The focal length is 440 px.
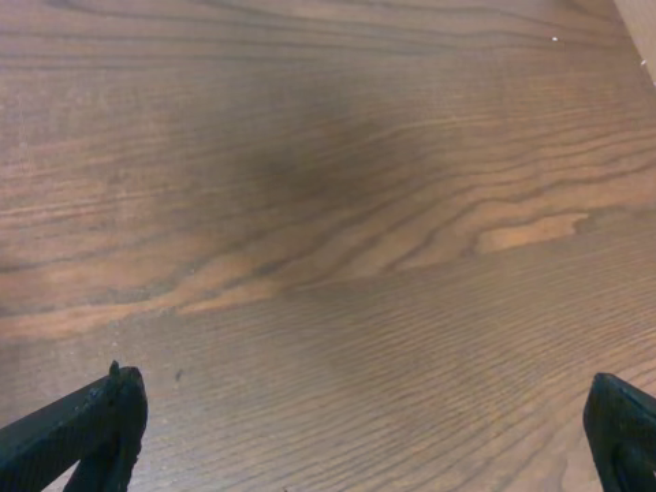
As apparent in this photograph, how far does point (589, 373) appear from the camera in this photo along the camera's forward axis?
32.8cm

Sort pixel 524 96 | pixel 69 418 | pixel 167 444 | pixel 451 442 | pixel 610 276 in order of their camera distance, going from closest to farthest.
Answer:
pixel 69 418 → pixel 167 444 → pixel 451 442 → pixel 610 276 → pixel 524 96

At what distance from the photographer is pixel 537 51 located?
0.43 metres

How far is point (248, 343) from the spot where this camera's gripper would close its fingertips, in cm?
21.1

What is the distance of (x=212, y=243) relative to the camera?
31.2 centimetres

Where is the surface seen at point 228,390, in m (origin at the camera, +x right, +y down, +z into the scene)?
(-0.061, 0.090, 0.284)

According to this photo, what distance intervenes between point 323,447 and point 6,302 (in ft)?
0.69

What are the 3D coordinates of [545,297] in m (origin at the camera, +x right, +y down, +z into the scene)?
(0.176, 0.041, 0.342)

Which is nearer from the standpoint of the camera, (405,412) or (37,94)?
(405,412)

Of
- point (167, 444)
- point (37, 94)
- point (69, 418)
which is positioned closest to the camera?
point (69, 418)

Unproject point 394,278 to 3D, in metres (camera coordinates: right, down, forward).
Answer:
(0.050, 0.024, 0.326)

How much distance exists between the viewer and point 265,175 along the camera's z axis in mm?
334

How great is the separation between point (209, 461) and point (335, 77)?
300mm

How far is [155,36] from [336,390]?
30.1 cm

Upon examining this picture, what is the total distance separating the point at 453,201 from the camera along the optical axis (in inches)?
13.98

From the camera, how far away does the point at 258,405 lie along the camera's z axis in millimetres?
284

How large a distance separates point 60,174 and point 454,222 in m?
0.28

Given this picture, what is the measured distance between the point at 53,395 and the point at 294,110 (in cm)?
25.1

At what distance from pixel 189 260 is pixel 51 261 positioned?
0.08 m

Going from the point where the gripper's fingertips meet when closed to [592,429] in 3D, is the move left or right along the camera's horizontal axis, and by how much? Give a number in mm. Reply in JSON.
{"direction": "right", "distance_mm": 49}

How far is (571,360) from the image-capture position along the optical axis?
0.33m

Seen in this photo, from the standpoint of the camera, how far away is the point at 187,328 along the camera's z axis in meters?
0.29

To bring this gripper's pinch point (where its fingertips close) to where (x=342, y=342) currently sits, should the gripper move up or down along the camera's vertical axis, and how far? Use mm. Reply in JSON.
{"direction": "down", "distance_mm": 32}

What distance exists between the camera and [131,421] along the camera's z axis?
93mm

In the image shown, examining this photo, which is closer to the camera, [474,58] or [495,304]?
[495,304]

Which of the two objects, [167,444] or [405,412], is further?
[405,412]

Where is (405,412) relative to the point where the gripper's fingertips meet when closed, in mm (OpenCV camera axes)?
(45, 78, 202)
